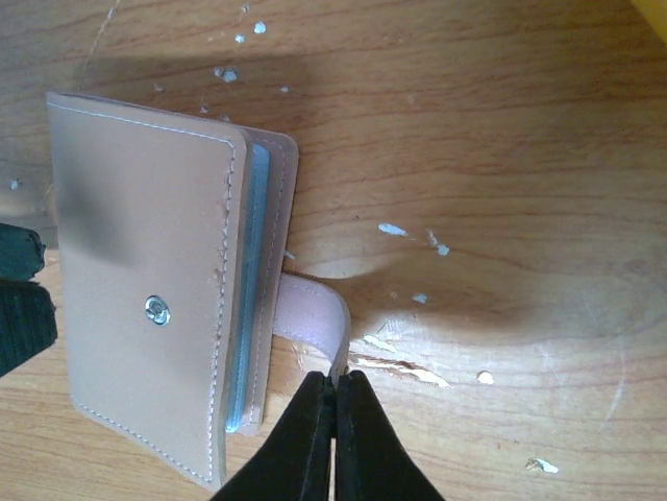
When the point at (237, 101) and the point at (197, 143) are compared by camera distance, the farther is the point at (237, 101).
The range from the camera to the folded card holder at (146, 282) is eleven centimetres.
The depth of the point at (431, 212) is eleven centimetres.
